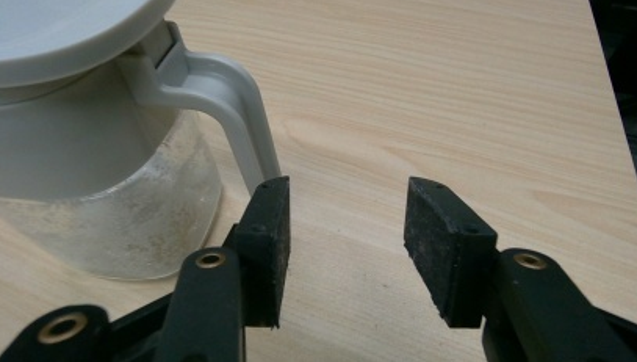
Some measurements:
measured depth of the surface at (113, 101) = 10.1 centimetres
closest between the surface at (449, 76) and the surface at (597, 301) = the surface at (597, 301)
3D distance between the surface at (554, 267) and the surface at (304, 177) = 14.5 centimetres
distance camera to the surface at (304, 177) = 19.8 centimetres
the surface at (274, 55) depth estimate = 28.4 centimetres
